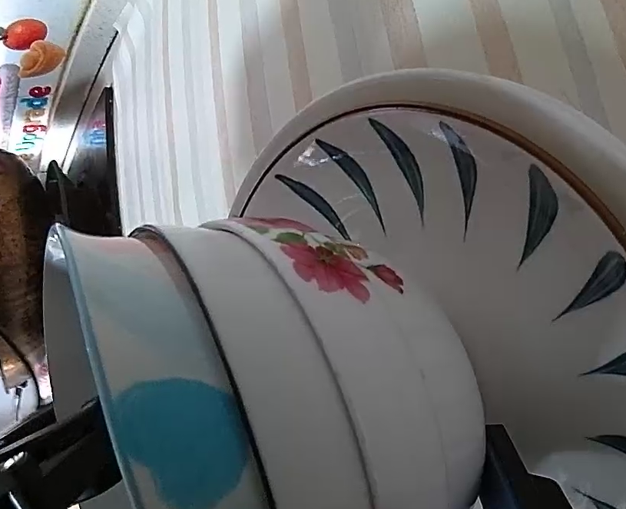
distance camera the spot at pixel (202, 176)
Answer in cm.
29

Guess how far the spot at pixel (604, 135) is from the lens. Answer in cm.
8

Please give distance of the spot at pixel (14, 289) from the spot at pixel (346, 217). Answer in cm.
41

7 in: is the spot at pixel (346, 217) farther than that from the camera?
No

